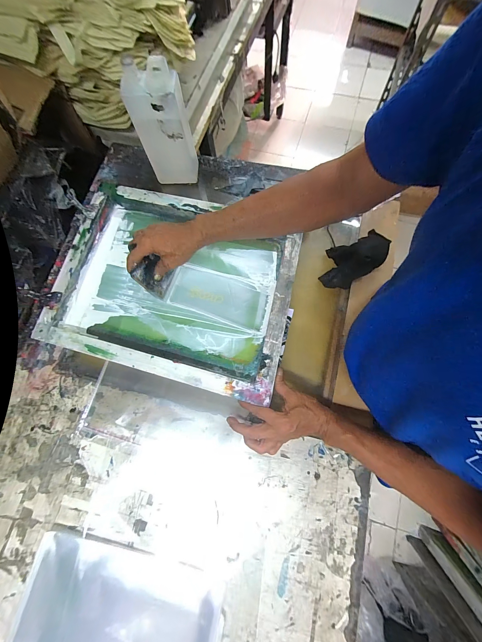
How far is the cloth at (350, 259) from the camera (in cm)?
50.4
